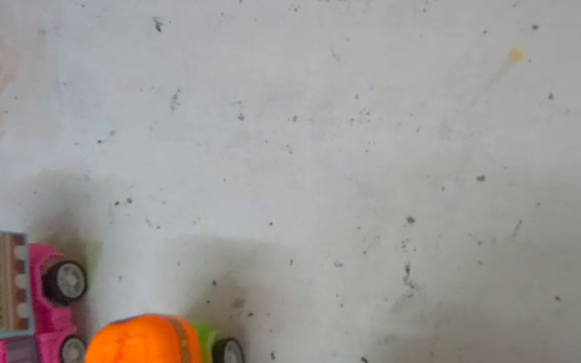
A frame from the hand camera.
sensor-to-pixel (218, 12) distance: 7.0 in.
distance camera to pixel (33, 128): 7.9 in.
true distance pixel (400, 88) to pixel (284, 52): 1.7 in.
